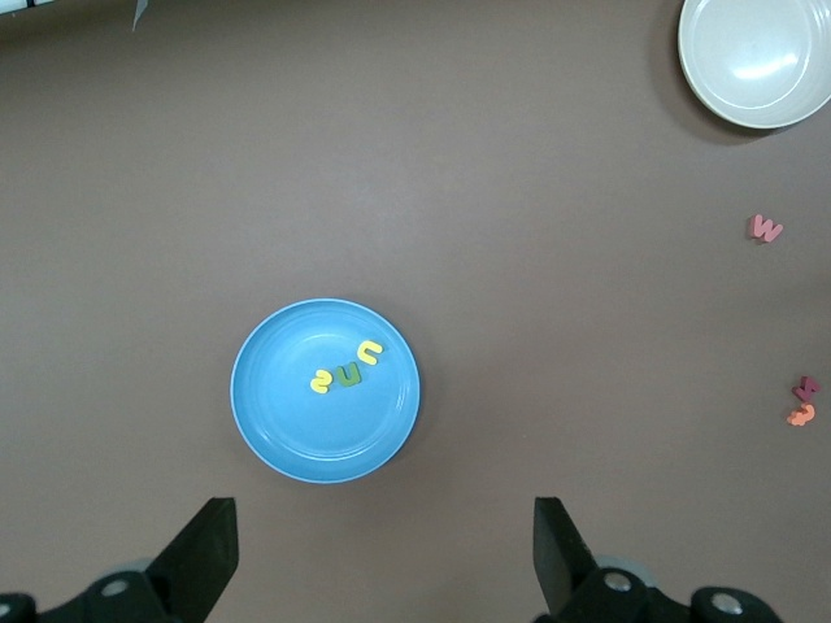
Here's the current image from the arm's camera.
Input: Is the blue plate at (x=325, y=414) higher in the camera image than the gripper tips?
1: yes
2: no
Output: 1: yes
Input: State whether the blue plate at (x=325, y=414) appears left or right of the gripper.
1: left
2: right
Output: 1: left
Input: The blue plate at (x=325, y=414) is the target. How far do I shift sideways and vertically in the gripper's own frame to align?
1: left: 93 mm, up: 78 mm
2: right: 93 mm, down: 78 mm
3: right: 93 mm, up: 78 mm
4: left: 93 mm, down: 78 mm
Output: 4: left: 93 mm, down: 78 mm
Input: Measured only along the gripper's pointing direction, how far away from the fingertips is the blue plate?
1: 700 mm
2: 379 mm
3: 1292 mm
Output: 2: 379 mm
